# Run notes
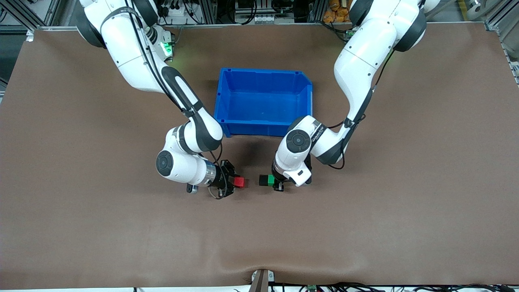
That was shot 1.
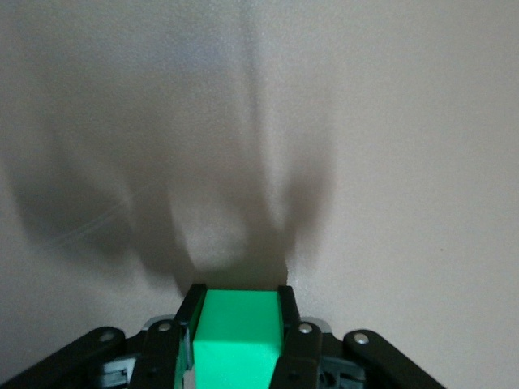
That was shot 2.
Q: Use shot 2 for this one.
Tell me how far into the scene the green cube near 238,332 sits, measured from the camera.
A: Along the camera's viewing axis, the green cube near 238,332 is 123 millimetres out.
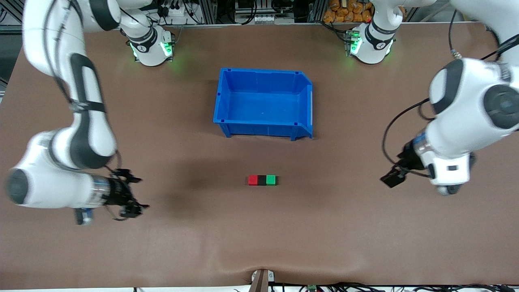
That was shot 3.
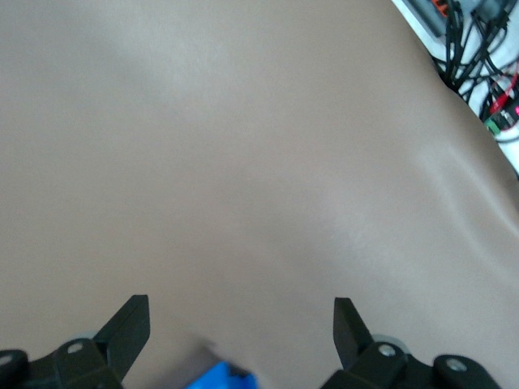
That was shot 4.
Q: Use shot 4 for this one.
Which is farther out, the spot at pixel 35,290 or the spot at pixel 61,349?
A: Given the spot at pixel 35,290 and the spot at pixel 61,349, the farther one from the lens is the spot at pixel 35,290.
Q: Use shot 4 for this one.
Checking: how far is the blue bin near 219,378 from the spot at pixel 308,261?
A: Going straight from the blue bin near 219,378 to the spot at pixel 308,261 covers 221 millimetres.
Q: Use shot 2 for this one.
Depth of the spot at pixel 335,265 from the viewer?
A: The z-distance from the camera to the spot at pixel 335,265 is 155 millimetres.
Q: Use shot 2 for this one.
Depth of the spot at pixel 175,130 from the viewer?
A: The distance between the camera and the spot at pixel 175,130 comes out to 130 millimetres.
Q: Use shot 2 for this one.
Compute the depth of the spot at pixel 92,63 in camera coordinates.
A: The camera sees the spot at pixel 92,63 at a depth of 119 millimetres.
